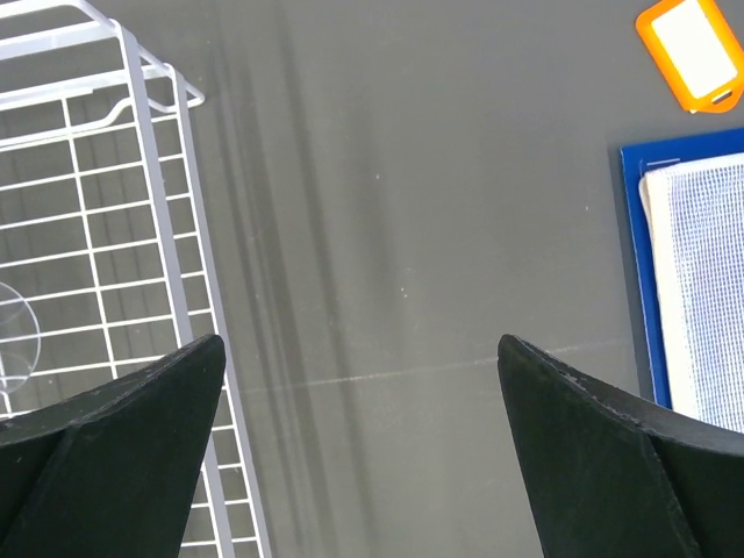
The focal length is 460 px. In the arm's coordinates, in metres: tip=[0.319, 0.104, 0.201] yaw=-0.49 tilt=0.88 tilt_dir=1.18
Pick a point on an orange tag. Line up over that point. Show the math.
Orange tag: pixel (691, 41)
Spot straight below the gripper: (391, 310)
Offset right in the image ≈ 0.201 m
Offset up in the image ≈ 0.186 m
Image right, in the arm's axes = (cos(yaw), sin(yaw)) = (cos(-0.49), sin(-0.49)) = (0.882, -0.471)
Image up, in the arm's axes = (-sin(yaw), cos(yaw)) = (0.471, 0.882)
Move = offset right * image right + offset up * image up = 0.201 * (0.882, -0.471) + 0.186 * (0.471, 0.882) = (0.265, 0.069) m
New position = tip + move = (0.319, 0.104) + (0.265, 0.069) = (0.584, 0.173) m
Length of the move = sqrt(0.265^2 + 0.069^2) = 0.274 m
Lined up before the move (within 0.02 m)? 0.274 >= 0.02, so no
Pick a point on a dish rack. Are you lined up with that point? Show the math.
Dish rack: pixel (107, 249)
Spot straight below the gripper: (391, 310)
Offset right in the image ≈ -0.219 m
Offset up in the image ≈ 0.044 m
Image right, in the arm's axes = (cos(yaw), sin(yaw)) = (cos(-0.49), sin(-0.49)) = (0.882, -0.471)
Image up, in the arm's axes = (-sin(yaw), cos(yaw)) = (0.471, 0.882)
Move = offset right * image right + offset up * image up = -0.219 * (0.882, -0.471) + 0.044 * (0.471, 0.882) = (-0.172, 0.142) m
New position = tip + move = (0.319, 0.104) + (-0.172, 0.142) = (0.147, 0.246) m
Length of the move = sqrt((-0.172)^2 + 0.142^2) = 0.223 m
Lined up (within 0.02 m)? 0.223 >= 0.02, so no
